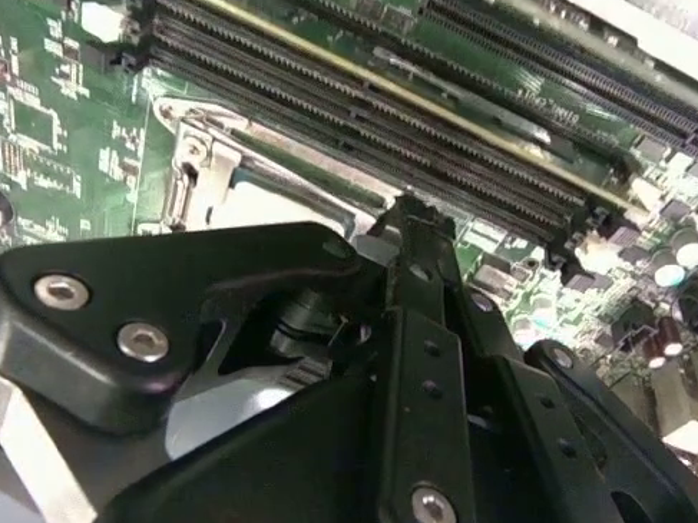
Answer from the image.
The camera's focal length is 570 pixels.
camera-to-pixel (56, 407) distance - 6.9 centimetres
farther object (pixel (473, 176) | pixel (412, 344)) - pixel (473, 176)
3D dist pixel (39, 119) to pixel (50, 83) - 1.7 centimetres
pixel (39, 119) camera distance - 19.6 centimetres
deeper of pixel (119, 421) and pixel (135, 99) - pixel (135, 99)
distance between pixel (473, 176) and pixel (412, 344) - 9.0 centimetres
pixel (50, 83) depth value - 18.5 centimetres
